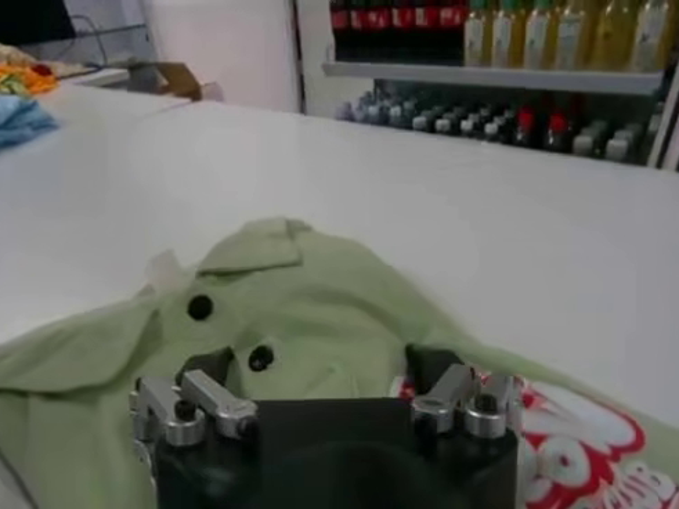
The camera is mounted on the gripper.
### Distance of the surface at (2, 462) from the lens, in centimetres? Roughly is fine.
Somewhere near 21 cm.

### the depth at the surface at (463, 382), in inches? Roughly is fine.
About 7 in.

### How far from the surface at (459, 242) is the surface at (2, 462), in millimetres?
The distance is about 307 mm.

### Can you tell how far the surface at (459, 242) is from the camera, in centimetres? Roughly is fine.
The depth is 34 cm.

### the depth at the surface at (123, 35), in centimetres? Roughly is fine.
Depth: 292 cm.

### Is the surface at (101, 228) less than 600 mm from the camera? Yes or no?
Yes

